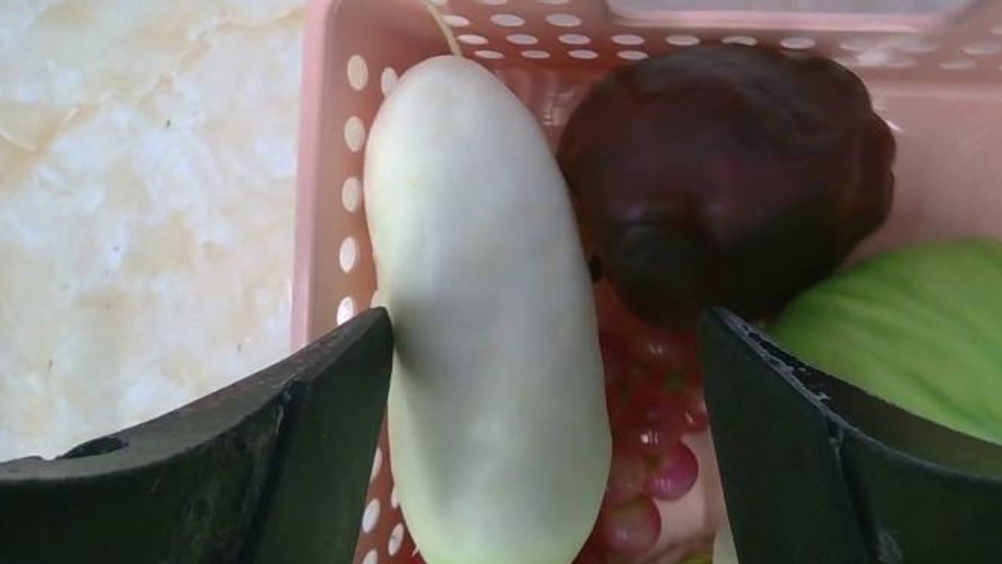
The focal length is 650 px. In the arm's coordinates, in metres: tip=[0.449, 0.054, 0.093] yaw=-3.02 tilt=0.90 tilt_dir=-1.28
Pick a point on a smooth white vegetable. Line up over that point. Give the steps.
Smooth white vegetable: pixel (489, 319)
Going straight down, the gripper lands at: (545, 322)
Gap right in the picture ~ -0.009 m
Gap up in the picture ~ 0.002 m
Picture right, in the arm's axes = (cos(yaw), sin(yaw)) = (cos(-3.02), sin(-3.02)) = (-0.993, -0.121)
Picture up, in the arm's axes = (-sin(yaw), cos(yaw)) = (0.121, -0.993)
Move = gap right * picture right + gap up * picture up = -0.009 * (-0.993, -0.121) + 0.002 * (0.121, -0.993) = (0.009, -0.001) m
New position = tip + move = (0.449, 0.054) + (0.009, -0.001) = (0.458, 0.053) m
Length of the move = sqrt(0.009**2 + (-0.001)**2) = 0.009 m
Lined up before moving (within 0.02 m)? 0.009 < 0.02, so yes
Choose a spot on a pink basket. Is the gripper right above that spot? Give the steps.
Pink basket: pixel (331, 63)
Going straight down, the gripper lands at: (545, 322)
Gap right in the picture ~ -0.048 m
Gap up in the picture ~ 0.058 m
Picture right, in the arm's axes = (cos(yaw), sin(yaw)) = (cos(-3.02), sin(-3.02)) = (-0.993, -0.121)
Picture up, in the arm's axes = (-sin(yaw), cos(yaw)) = (0.121, -0.993)
Move = gap right * picture right + gap up * picture up = -0.048 * (-0.993, -0.121) + 0.058 * (0.121, -0.993) = (0.055, -0.052) m
New position = tip + move = (0.449, 0.054) + (0.055, -0.052) = (0.504, 0.002) m
Length of the move = sqrt(0.055**2 + (-0.052)**2) = 0.076 m
Lined up (within 0.02 m)? 0.076 >= 0.02, so no
